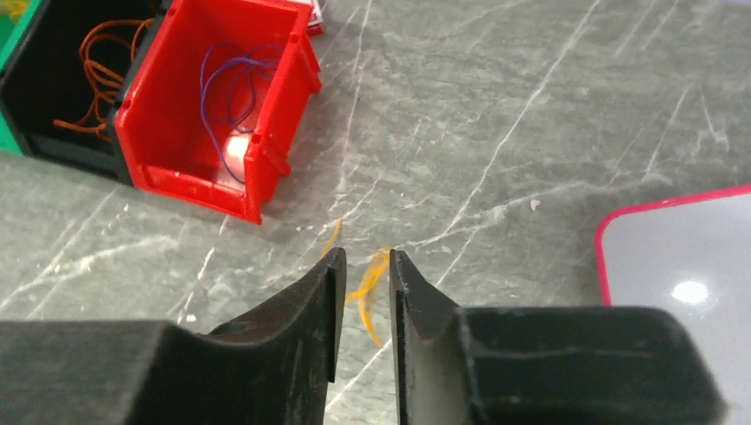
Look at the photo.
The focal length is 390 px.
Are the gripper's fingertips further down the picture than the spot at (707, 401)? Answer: No.
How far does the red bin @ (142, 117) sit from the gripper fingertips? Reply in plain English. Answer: Around 10.5 inches to the red bin @ (142, 117).
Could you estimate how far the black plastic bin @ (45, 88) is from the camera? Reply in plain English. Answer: Depth: 13.6 inches.
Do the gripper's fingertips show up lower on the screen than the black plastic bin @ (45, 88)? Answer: Yes.
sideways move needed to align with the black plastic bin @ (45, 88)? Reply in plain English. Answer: 11.8 inches to the left, roughly.
